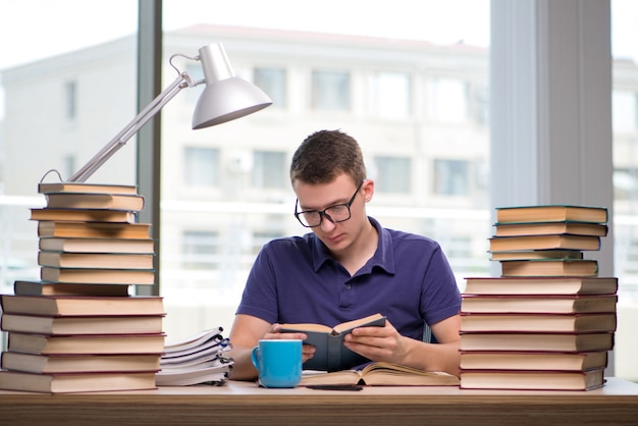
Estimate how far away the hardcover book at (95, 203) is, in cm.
262.6
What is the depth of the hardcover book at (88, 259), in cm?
260.4
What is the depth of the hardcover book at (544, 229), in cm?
272.5
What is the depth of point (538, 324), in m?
2.629
